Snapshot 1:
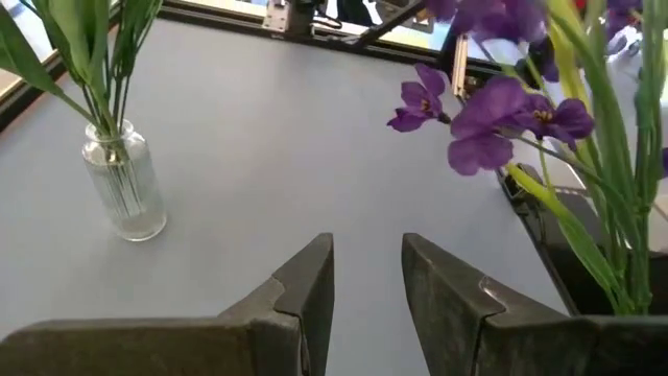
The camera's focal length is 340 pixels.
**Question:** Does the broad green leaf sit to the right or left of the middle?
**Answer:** Left

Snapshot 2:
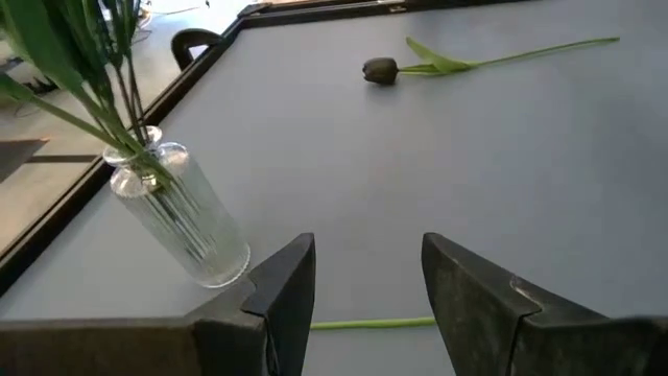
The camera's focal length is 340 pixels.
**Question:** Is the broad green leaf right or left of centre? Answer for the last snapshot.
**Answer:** Right

